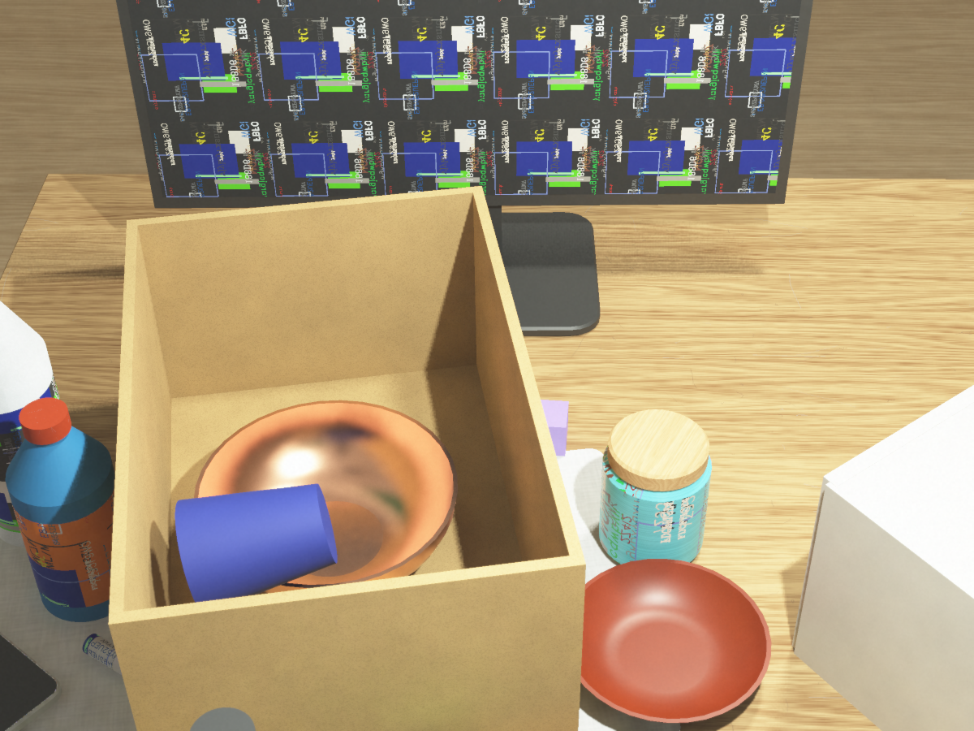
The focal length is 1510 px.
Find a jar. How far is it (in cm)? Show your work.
Pixel: (654, 487)
Edge pixels: (652, 558), (659, 409)
Size in the image = sqrt((659 - 652)**2 + (558 - 409)**2) = 149 px
Physical size ~ 10.2 cm
Distance from the camera = focal length * physical size / size in the image = 1510 * 10.2 / 149 = 103.4 cm
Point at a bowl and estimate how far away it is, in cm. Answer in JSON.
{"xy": [671, 641], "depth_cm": 100.1}
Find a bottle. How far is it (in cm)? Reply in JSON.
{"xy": [64, 511], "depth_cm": 95.6}
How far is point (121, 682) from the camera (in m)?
0.985
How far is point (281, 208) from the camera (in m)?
1.099
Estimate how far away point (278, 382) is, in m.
1.200
